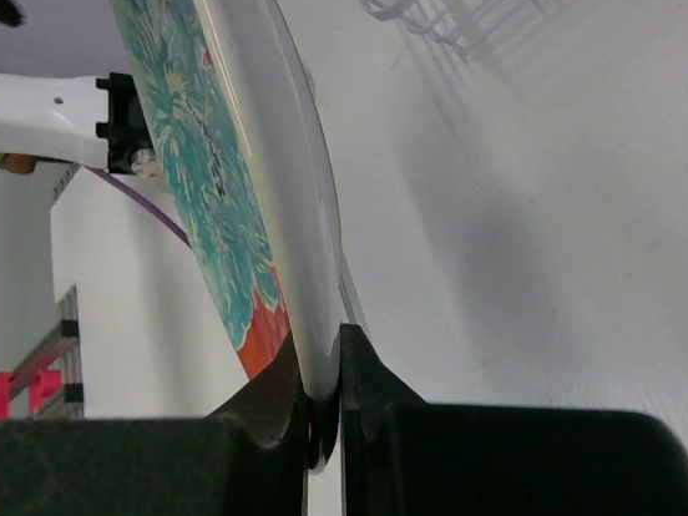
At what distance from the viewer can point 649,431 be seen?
0.035 m

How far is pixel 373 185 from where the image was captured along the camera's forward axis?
42.3 cm

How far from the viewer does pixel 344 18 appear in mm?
476

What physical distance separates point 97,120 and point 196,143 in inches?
8.78

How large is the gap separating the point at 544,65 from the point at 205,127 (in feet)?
0.818

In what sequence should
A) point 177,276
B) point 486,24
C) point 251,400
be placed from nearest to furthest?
point 251,400
point 486,24
point 177,276

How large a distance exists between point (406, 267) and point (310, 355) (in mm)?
298

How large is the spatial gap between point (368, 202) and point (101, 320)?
1.681 ft

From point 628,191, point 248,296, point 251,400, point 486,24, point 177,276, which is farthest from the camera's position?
point 177,276

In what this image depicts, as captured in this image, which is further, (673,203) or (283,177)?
(673,203)

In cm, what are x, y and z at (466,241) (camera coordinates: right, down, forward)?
(8.9, -1.2, 35.9)

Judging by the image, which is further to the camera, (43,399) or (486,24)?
(43,399)

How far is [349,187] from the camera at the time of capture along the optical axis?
1.443 ft

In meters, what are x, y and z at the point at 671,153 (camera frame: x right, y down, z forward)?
(0.187, -0.060, 0.283)

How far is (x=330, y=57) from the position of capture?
48.1 cm

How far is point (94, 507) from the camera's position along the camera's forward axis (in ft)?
0.100

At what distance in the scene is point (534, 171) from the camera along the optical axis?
33.3 cm

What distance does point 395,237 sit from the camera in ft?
1.316

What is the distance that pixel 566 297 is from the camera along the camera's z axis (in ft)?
1.013

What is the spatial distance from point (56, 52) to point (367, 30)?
469 millimetres

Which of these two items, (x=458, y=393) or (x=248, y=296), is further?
(x=458, y=393)

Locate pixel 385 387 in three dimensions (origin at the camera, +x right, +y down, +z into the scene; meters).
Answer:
(0.008, 0.024, 0.093)

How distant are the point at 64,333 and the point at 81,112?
1.713ft
